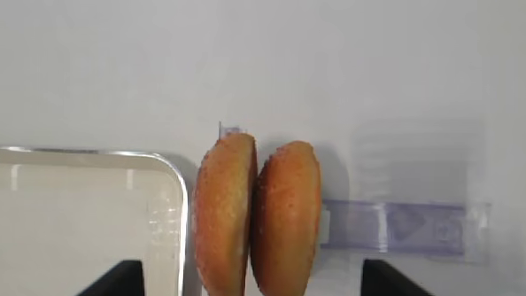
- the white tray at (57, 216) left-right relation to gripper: Left.
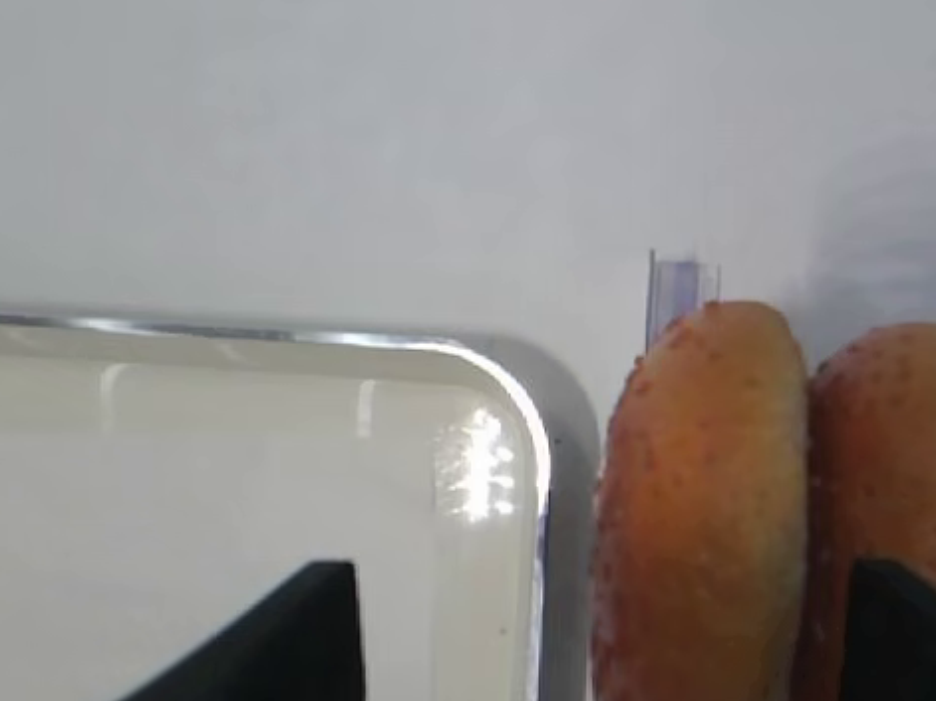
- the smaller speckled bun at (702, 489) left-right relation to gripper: Right.
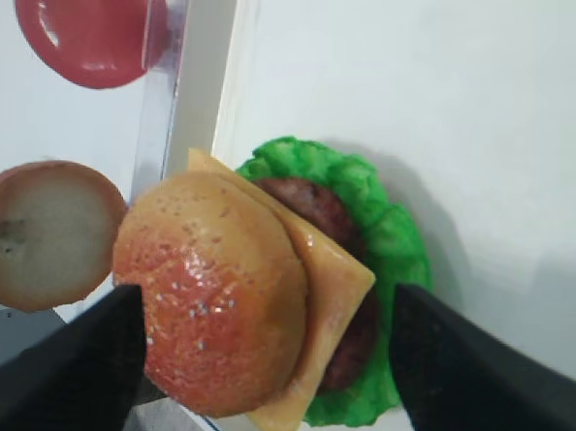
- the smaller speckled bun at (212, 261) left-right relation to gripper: Left.
